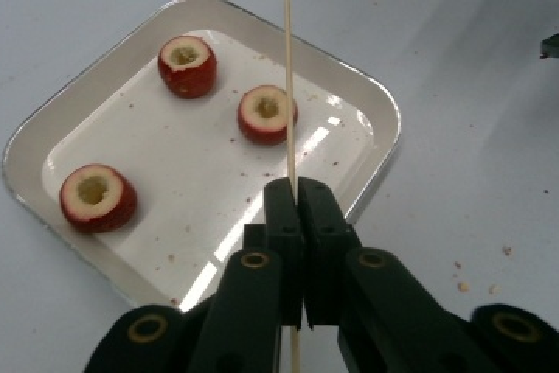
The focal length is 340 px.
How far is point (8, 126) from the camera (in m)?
0.183
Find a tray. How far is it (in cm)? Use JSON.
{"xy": [114, 120], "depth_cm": 18.0}
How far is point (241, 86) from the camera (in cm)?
18.8
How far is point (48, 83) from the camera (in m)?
0.194
